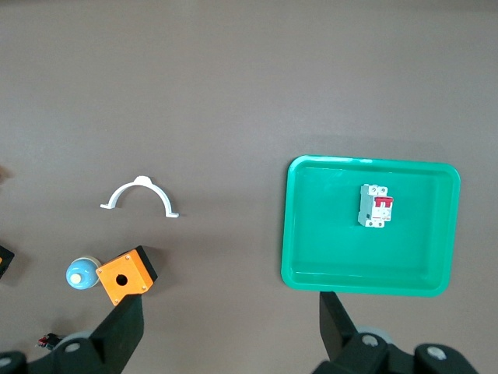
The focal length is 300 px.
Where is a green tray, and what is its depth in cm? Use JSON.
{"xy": [331, 253], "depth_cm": 61.3}
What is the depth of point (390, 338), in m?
0.63
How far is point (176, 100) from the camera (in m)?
0.59
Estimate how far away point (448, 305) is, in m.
0.62
